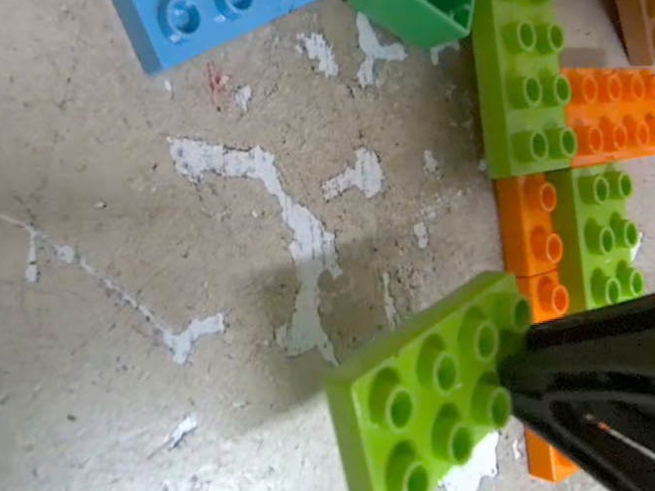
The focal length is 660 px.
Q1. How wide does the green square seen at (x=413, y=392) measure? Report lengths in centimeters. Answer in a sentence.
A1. To fit around the green square seen at (x=413, y=392), the fingers should spread 3.3 centimeters.

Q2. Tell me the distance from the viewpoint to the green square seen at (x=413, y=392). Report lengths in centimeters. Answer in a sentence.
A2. From the viewpoint of this photo, the green square seen at (x=413, y=392) is 14.4 centimeters away.

